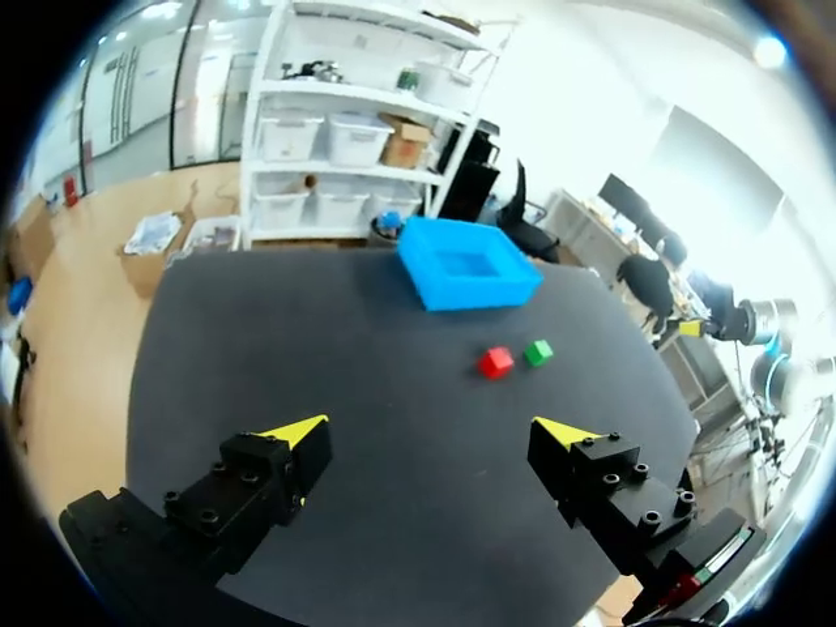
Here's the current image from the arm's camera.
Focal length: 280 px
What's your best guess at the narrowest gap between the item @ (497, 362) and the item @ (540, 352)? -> 65 mm.
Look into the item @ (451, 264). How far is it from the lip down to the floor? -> 67 mm.
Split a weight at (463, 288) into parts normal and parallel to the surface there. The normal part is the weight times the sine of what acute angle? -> 0°.
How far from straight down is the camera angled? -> 47°.
